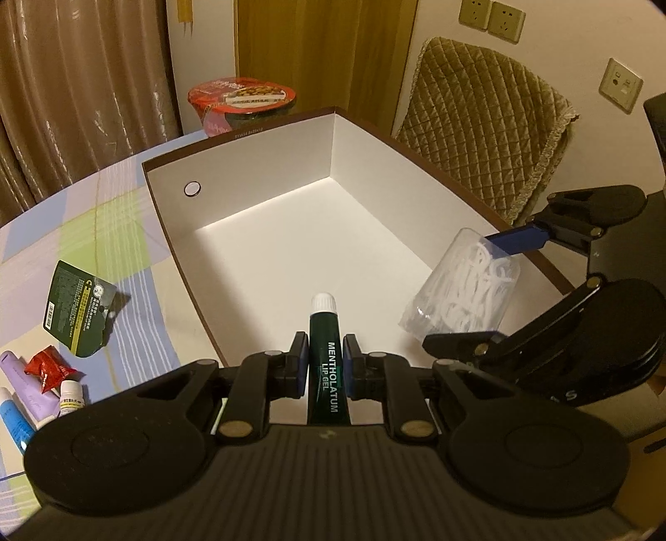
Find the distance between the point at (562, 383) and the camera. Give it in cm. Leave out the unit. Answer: 8.5
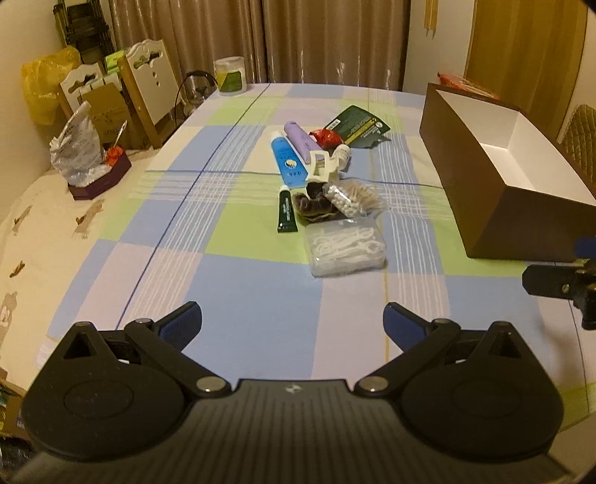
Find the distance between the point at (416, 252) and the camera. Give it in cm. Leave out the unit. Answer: 32.5
